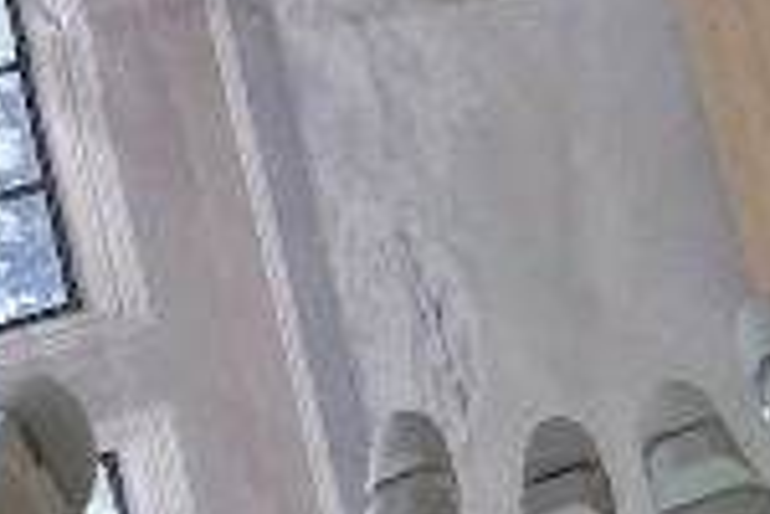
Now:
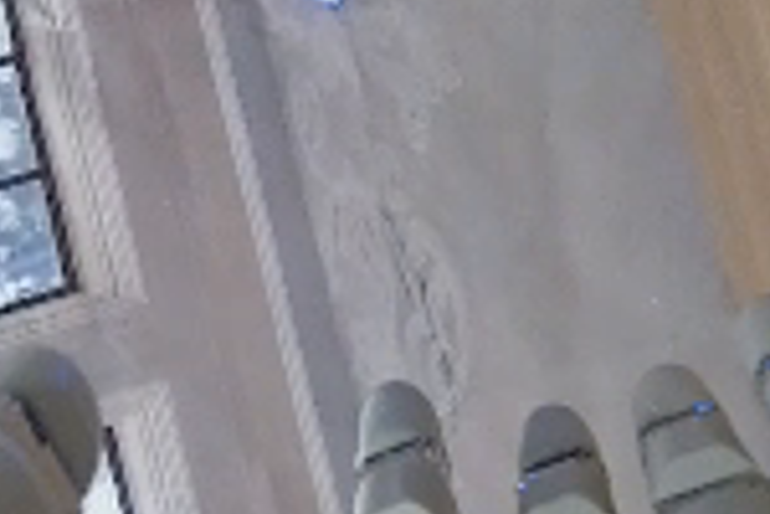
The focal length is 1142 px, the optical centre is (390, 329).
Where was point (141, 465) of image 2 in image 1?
[143, 490]
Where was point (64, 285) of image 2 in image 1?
[66, 302]
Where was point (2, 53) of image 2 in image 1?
[6, 60]
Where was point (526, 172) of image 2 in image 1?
[548, 193]
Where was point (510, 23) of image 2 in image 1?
[534, 36]
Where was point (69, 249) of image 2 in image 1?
[72, 265]
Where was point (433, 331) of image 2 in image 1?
[448, 358]
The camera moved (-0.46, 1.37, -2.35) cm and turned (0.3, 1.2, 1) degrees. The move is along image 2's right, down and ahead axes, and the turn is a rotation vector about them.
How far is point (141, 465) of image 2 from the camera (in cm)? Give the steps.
Same point in image 1: (143, 490)
Lens distortion: small, but non-square pixels can throw off triangulation
Depth by eye ≈ 53.9 cm
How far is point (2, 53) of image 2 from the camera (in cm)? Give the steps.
Same point in image 1: (6, 60)
Lens distortion: small, but non-square pixels can throw off triangulation
Depth by eye ≈ 55.7 cm
